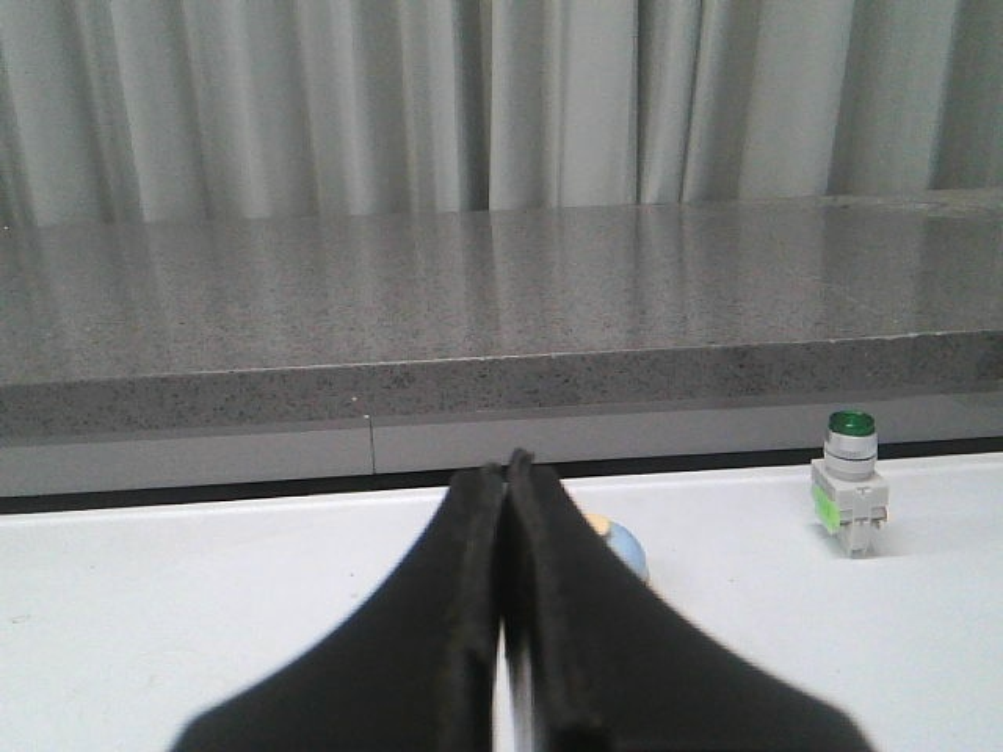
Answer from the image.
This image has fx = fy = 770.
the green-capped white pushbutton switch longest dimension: 3 inches
